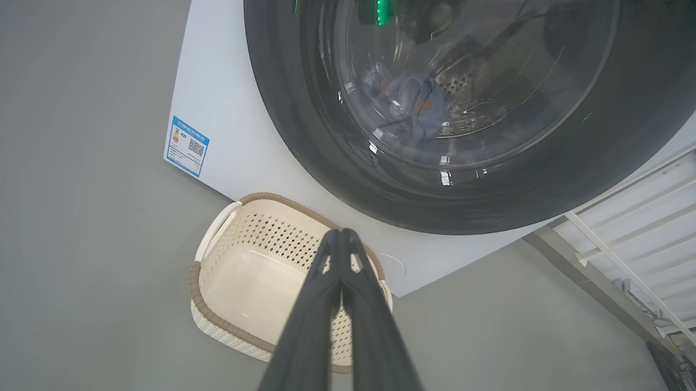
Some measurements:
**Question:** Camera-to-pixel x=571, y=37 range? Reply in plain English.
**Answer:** It's about 26.4 centimetres away.

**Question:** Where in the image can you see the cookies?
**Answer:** I can't see the cookies here.

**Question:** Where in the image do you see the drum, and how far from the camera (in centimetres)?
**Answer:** x=415, y=103, 40.5 centimetres

